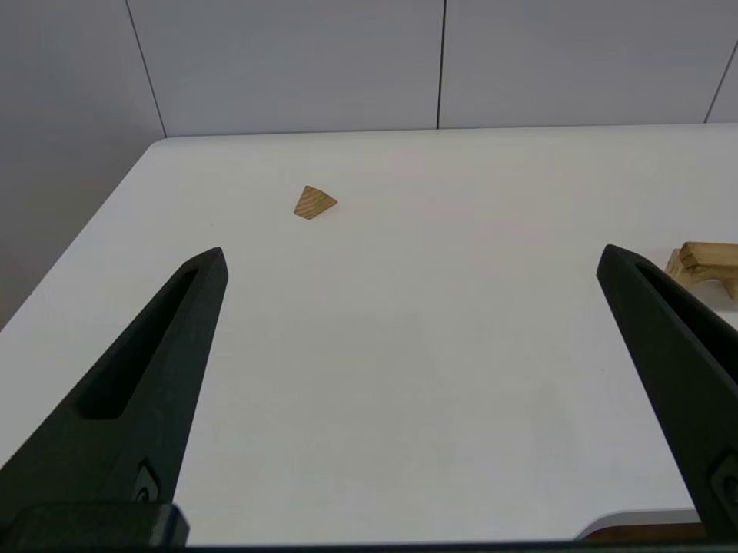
Question: pixel column 147, row 130 further than 1 m from cam
Write 1 for yes and 0 for no.
Answer: 0

Question: Along the viewing direction, how far away is pixel column 341, row 173? Measure in m.
Answer: 0.615 m

Question: From the camera, how far is pixel column 592, row 323? Measure in m.
Answer: 0.401 m

Question: Find the depth of pixel column 484, row 225. Measure in m.
Answer: 0.519 m

Question: Would pixel column 737, row 115 be more than 1 m from the camera in this shot? Write 1 for yes and 0 for no.
Answer: 0

Question: I'd like the distance from the camera to pixel column 201, row 225. Measure in m.
Answer: 0.534 m

Question: From the camera, how far is pixel column 637, row 515? Measure in m.
Answer: 0.279 m

